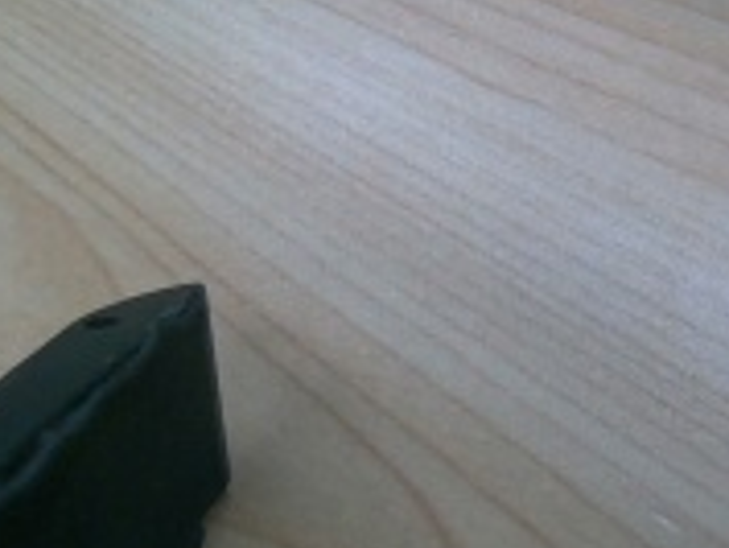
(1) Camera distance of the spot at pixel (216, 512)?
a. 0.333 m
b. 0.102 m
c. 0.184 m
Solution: b
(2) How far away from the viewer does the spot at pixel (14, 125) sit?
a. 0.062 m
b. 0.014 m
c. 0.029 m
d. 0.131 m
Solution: d
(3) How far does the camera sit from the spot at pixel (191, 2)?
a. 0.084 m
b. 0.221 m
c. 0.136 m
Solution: c
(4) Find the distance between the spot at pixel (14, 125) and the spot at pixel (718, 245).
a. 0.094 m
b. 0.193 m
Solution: a
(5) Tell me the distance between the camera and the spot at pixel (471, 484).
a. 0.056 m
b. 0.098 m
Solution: b
